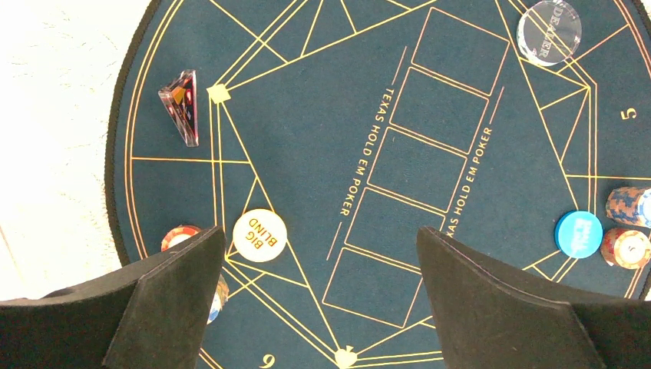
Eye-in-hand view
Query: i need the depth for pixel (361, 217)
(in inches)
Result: 12.8 inches
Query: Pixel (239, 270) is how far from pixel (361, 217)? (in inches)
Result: 5.1 inches
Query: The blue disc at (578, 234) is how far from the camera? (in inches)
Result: 13.4 inches
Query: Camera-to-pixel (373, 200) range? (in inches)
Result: 12.9 inches
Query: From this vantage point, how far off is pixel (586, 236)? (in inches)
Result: 13.5 inches
